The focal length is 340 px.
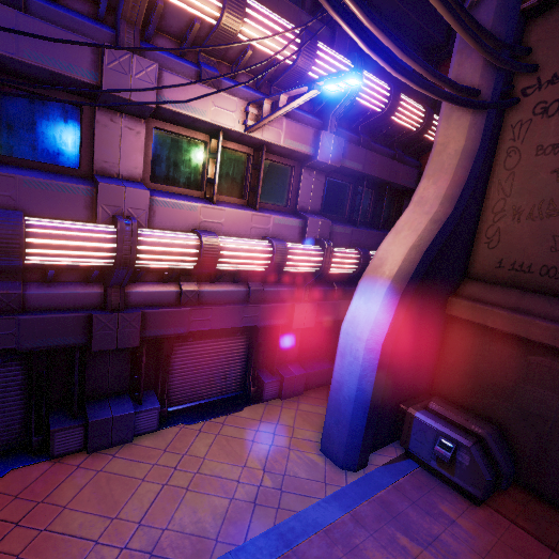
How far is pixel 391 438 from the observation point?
8.68m

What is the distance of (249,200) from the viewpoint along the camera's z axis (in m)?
8.79

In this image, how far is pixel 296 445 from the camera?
8238mm

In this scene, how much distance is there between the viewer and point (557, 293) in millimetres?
7506

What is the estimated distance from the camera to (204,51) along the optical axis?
7.25 m

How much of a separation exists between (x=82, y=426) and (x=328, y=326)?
24.5 feet

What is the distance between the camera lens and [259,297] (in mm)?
9299

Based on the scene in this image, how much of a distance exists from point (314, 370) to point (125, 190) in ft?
24.9

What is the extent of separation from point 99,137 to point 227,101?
2.64m

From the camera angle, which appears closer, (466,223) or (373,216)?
(466,223)

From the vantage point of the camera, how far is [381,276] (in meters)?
7.34

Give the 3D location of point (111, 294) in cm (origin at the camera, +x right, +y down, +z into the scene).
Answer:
(-329, 30, 695)

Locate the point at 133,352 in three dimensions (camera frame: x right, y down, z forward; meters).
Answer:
(-3.32, 1.67, 7.99)

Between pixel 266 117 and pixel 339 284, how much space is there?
586cm

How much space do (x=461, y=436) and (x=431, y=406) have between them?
3.47 feet

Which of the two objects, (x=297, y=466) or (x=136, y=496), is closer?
(x=136, y=496)

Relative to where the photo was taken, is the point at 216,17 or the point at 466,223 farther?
the point at 466,223

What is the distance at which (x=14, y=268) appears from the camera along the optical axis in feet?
19.1

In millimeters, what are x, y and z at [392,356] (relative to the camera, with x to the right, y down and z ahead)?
(2662, 1803, 7819)

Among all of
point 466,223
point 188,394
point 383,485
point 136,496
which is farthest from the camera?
point 188,394

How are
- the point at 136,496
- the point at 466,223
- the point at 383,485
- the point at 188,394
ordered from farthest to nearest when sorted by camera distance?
the point at 188,394 → the point at 466,223 → the point at 383,485 → the point at 136,496

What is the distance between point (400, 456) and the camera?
8195 mm

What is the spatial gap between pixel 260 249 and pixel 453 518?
22.6 feet
